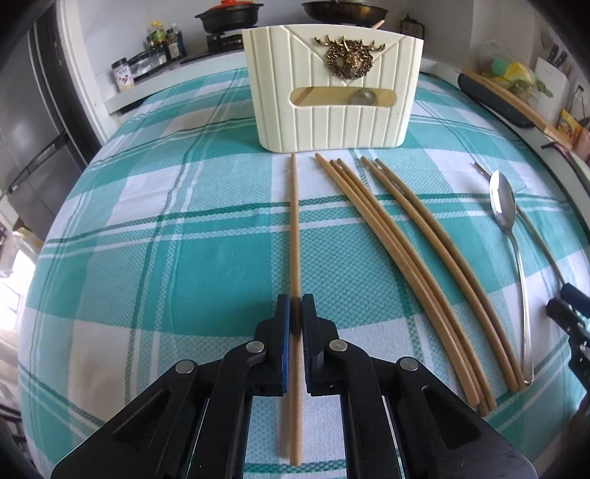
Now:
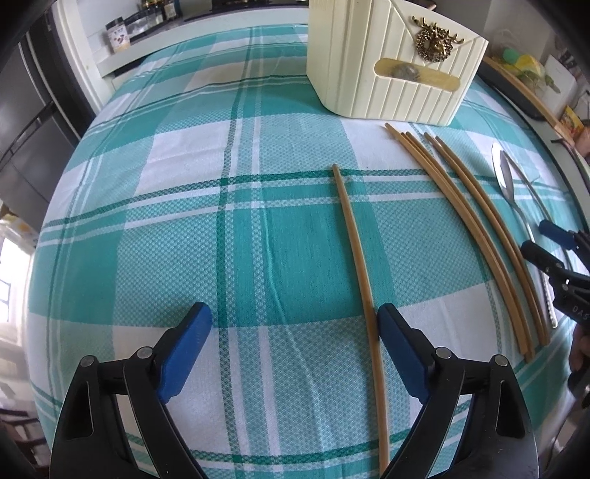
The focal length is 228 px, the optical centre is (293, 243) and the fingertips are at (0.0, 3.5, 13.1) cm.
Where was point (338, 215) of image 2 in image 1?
[235, 246]
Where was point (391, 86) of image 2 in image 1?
[314, 115]
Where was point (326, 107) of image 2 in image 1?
[262, 145]
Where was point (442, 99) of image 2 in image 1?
[380, 117]
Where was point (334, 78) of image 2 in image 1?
[259, 116]
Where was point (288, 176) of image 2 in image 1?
[206, 213]
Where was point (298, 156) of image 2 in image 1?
[220, 194]
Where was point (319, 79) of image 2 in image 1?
[257, 119]
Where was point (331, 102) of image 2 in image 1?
[263, 140]
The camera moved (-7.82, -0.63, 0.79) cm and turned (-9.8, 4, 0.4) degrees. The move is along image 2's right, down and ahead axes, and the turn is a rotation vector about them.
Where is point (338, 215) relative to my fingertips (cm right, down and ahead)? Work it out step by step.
In image 1: (235, 246)
Lens distortion: small
Without the rotation = (235, 246) rotated by (9.8, -4, -0.4) degrees = (217, 207)
Parallax in x = 217 - 338 = -121 px
Pixels from centre = 217 - 293 = -76 px
Depth = (focal length * move right - pixels from centre * move ahead) / parallax = (228 * (-7.82) - (-76) * 0.79) / (-121) = (-1782.96 - (-60.04)) / (-121) = -1722.92 / (-121) = 14.2 cm
Right of the camera = (x - centre x) * depth / focal length = (338 - 293) * 14.2 / 228 = 2.8 cm
Down from the camera = (y - centre y) * depth / focal length = (215 - 243) * 14.2 / 228 = -1.7 cm
From the fingertips = (right, down, depth) - fingertips = (2.8, -1.7, 14.2) - (0.0, 3.5, 13.1) = (2.8, -5.2, 1.1) cm
Between the fingers? no
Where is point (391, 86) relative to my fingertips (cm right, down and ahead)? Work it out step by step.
In image 1: (314, 115)
Lens distortion: too large to triangulate
Depth by eye ≈ 14.8 cm
Right of the camera ≈ 8.5 cm
Down from the camera ≈ -13.5 cm
From the fingertips = (right, down, depth) - fingertips = (8.5, -13.5, 14.8) - (0.0, 3.5, 13.1) = (8.5, -17.0, 1.7) cm
Between the fingers? no
